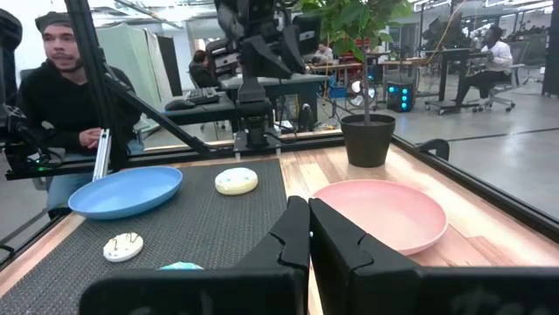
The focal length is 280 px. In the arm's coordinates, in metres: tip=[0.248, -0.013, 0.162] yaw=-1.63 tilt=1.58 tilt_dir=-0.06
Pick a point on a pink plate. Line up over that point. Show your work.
Pink plate: pixel (396, 213)
Going straight down, the gripper lands: below the picture
Offset right in the picture ~ 0.161 m
Offset up in the picture ~ 0.279 m
Picture right, in the arm's axes = (cos(yaw), sin(yaw)) = (cos(-1.63), sin(-1.63)) = (-0.059, -0.998)
Picture up, in the arm's axes = (-sin(yaw), cos(yaw)) = (0.998, -0.059)
Move = offset right * picture right + offset up * picture up = 0.161 * (-0.059, -0.998) + 0.279 * (0.998, -0.059) = (0.269, -0.177) m
Target = tip + move = (0.248, -0.013) + (0.269, -0.177) = (0.517, -0.190) m
Distance to move = sqrt(0.269**2 + (-0.177)**2) = 0.322 m
Lined up to begin with (within 0.02 m)? 0.322 >= 0.02, so no
